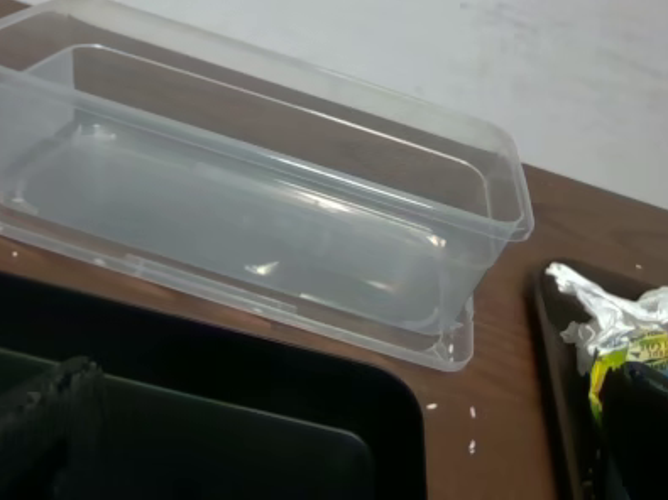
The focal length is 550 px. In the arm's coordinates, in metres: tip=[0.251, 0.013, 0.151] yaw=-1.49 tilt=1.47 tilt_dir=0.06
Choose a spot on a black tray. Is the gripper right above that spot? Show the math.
Black tray: at (252, 418)
Where the gripper would land: below the image
Gap right in the image ≈ -0.004 m
Gap up in the image ≈ 0.106 m
Image right, in the arm's axes = (cos(yaw), sin(yaw)) = (cos(-1.49), sin(-1.49)) = (0.081, -0.997)
Image up, in the arm's axes = (-sin(yaw), cos(yaw)) = (0.997, 0.081)
Move = gap right × image right + gap up × image up = -0.004 × (0.081, -0.997) + 0.106 × (0.997, 0.081) = (0.105, 0.013) m
Target = tip + move = (0.251, 0.013) + (0.105, 0.013) = (0.356, 0.026) m
Length of the move = √(0.105² + 0.013²) = 0.106 m
Lined up (within 0.02 m)? 0.106 ≥ 0.02, so no
